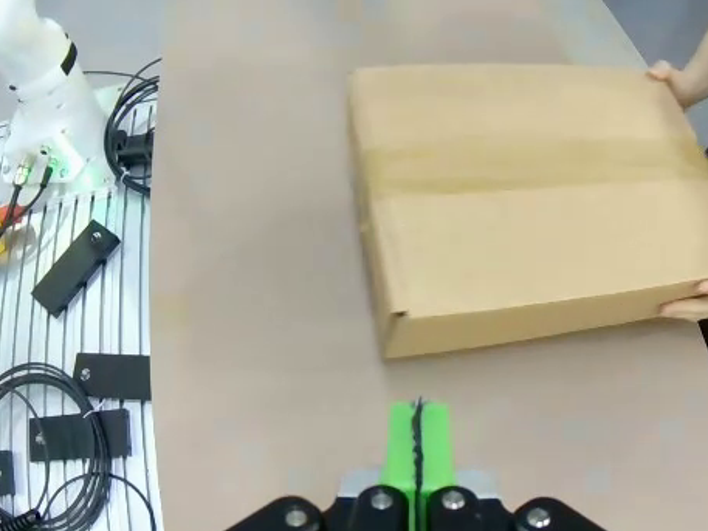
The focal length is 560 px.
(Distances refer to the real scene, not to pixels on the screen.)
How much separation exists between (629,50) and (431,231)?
2133 mm

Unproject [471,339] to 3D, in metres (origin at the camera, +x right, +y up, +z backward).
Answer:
(0.103, -0.065, -0.475)

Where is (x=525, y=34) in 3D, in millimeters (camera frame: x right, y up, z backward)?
(257, 353, -766)

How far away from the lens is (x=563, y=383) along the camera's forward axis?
51.9 centimetres

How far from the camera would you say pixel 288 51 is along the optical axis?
0.745 metres

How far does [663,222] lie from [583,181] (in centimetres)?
8.7

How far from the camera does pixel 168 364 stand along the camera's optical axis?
534mm

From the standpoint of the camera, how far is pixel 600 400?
0.509 meters

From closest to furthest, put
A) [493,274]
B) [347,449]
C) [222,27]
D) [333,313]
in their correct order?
1. [493,274]
2. [347,449]
3. [333,313]
4. [222,27]

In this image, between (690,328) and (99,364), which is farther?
(99,364)

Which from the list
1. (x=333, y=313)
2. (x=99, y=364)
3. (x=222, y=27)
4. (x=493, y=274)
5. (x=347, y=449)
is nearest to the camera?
(x=493, y=274)

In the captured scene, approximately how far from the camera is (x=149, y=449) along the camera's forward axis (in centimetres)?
63.0

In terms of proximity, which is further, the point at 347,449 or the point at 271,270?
the point at 271,270

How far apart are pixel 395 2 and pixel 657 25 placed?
2.041m

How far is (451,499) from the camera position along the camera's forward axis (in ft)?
0.375

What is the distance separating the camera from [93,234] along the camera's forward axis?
0.756 metres

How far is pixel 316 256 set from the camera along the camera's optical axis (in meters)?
0.587

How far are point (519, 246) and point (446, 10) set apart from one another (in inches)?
20.23

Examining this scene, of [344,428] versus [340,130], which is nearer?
[344,428]

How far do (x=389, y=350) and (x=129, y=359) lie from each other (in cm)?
37.9

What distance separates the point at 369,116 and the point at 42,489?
60.3 centimetres

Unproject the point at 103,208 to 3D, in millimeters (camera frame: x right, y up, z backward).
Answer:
(-387, 89, -792)

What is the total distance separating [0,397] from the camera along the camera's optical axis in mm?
623
